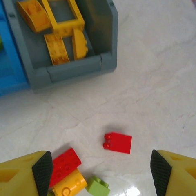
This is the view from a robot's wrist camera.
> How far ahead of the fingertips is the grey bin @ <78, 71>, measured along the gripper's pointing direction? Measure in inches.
7.7 in
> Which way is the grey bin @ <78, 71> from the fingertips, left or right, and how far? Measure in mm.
left: 37 mm
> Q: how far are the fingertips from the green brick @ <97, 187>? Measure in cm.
18.8 cm
